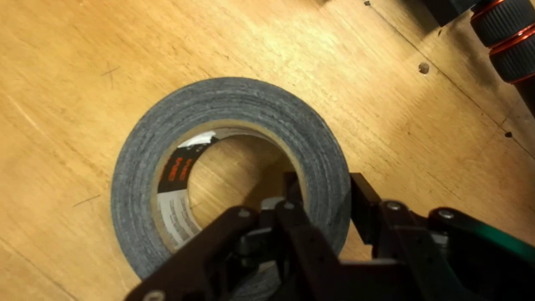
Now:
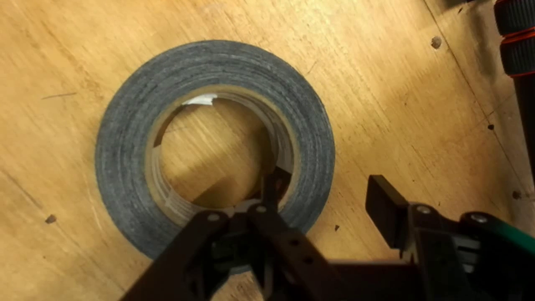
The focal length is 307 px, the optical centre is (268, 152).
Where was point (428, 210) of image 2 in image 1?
on the gripper
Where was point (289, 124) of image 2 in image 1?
moved
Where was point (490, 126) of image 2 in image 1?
[508, 134]
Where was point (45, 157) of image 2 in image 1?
[82, 258]
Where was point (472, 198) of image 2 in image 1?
[511, 213]
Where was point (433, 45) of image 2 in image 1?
[421, 71]
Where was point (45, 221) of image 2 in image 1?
out of view
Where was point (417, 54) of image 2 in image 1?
[408, 84]
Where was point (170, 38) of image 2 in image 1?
hidden
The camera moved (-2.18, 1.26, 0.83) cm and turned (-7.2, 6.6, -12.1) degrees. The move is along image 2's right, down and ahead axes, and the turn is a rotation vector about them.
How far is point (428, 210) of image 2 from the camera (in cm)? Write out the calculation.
Match in image 1: it moves with the camera, so can't triangulate
Estimated depth: about 12.4 cm
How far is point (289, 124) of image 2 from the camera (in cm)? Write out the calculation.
Match in image 1: it moved, so can't triangulate
Estimated depth: about 17.3 cm
